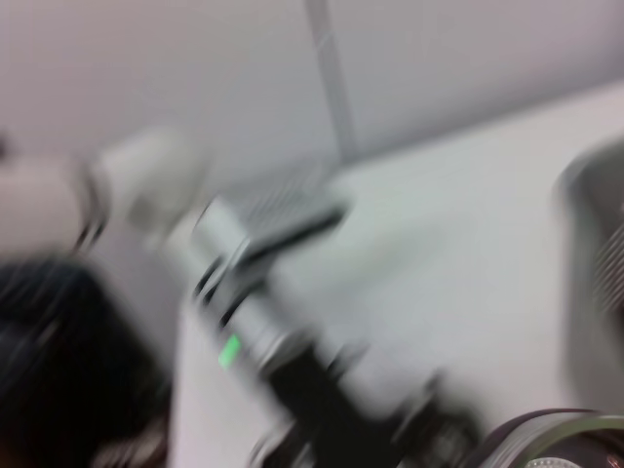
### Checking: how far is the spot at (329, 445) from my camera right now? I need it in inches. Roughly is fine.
16 inches

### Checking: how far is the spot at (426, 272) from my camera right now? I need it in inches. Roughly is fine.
24 inches

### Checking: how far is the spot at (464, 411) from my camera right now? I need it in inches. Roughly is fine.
19 inches

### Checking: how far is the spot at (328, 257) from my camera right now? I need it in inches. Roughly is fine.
26 inches

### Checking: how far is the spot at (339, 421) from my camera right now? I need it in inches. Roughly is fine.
16 inches

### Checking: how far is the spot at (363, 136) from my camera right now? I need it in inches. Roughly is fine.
30 inches

